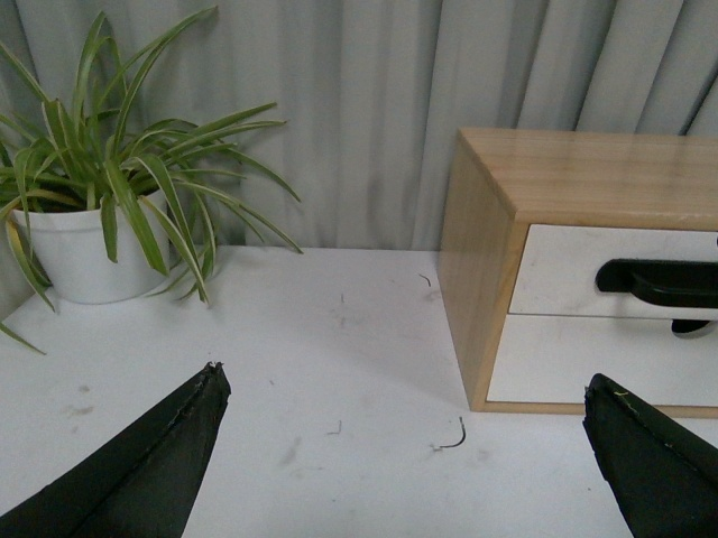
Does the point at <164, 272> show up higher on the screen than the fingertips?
Yes.

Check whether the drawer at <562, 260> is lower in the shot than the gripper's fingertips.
No.

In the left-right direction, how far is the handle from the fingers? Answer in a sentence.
I'd say 21.8 cm to the right.

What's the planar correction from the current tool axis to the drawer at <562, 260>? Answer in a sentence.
It's 14.6 cm to the right and 9.0 cm down.

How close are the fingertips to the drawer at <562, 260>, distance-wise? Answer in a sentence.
Distance is 28.1 cm.

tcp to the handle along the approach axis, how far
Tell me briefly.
About 20.4 cm, forward only.

